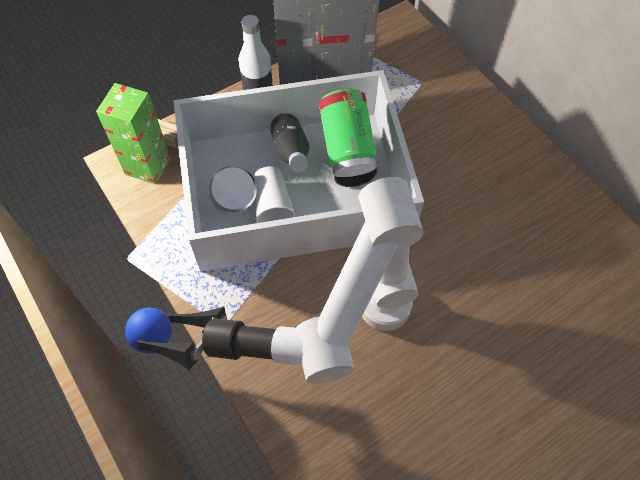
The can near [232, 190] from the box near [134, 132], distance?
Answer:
about 194 mm
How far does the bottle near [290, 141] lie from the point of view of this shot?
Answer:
about 1165 mm
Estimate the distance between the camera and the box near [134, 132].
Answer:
about 1147 mm
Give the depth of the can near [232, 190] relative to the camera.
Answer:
about 1189 mm
